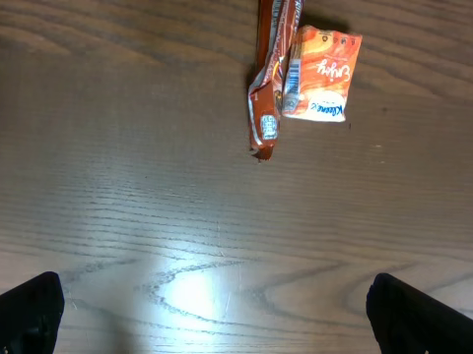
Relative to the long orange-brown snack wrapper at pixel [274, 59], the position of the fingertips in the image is lower.
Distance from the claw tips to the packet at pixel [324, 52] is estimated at 22.8 cm.
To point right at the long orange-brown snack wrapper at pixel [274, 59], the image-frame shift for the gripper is up.
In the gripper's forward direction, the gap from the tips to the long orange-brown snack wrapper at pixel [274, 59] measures 19.4 cm.
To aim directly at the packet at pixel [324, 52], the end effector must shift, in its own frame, up.
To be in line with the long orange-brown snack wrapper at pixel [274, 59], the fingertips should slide 4.7 cm to the right.
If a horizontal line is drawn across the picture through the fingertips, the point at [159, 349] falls below it.
